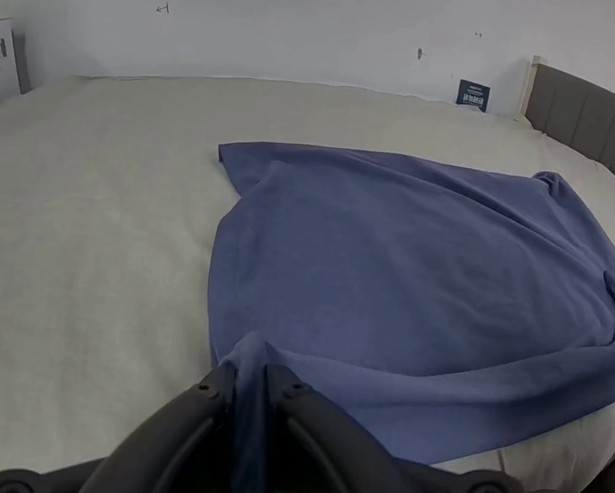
I need the actual distance from the spot at pixel (241, 227) to the spot at pixel (446, 324), not the on-screen one. Report lengths in cm. Leave out the unit.
19.5
Seen from the camera, which is farther off, the spot at pixel (446, 324) or the spot at pixel (431, 72)?
spot at pixel (431, 72)
Tell me how far into the scene the spot at pixel (208, 427) sits, measured from the camera. Report lengths in cm. Leave out the unit.
7.1
